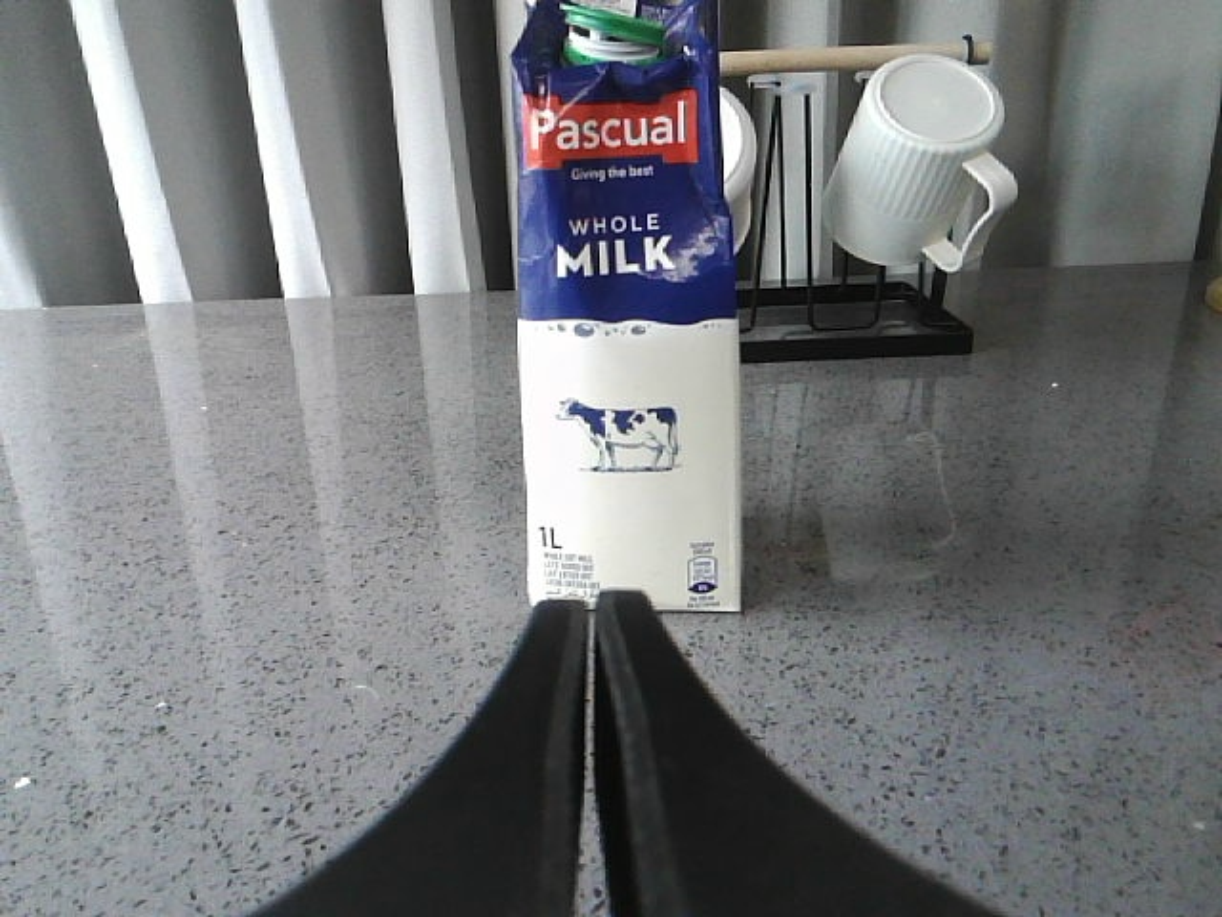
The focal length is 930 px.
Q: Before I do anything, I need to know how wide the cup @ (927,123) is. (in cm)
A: 10.0
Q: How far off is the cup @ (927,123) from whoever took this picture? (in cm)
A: 51.2
